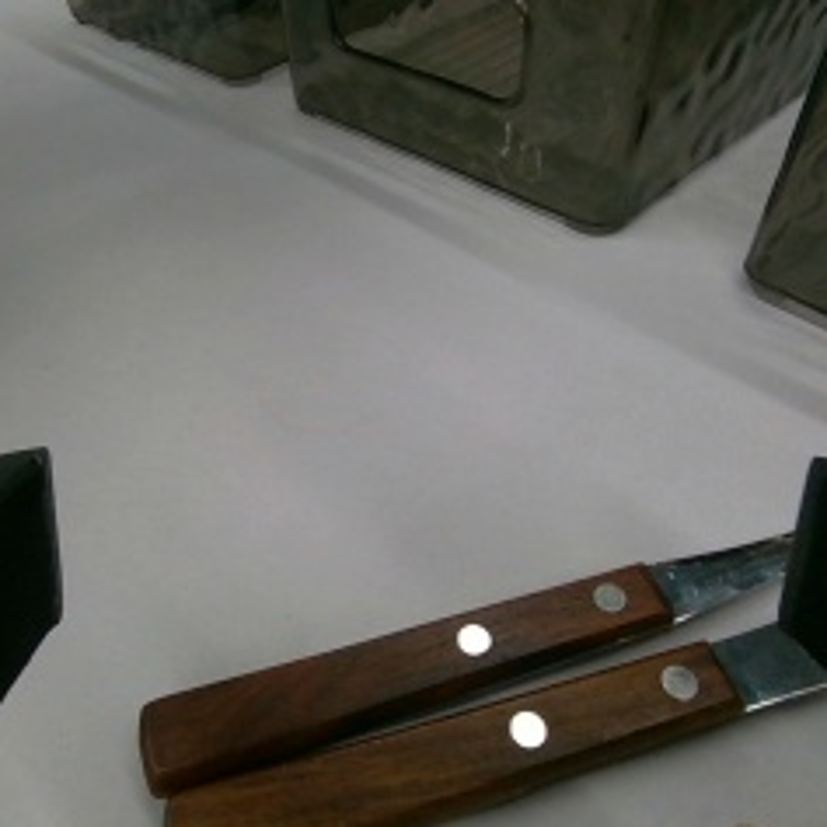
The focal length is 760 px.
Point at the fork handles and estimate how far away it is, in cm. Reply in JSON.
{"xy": [423, 671], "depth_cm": 13.3}
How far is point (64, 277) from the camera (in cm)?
24.2
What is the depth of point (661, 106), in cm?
20.6
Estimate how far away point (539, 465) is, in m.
0.172
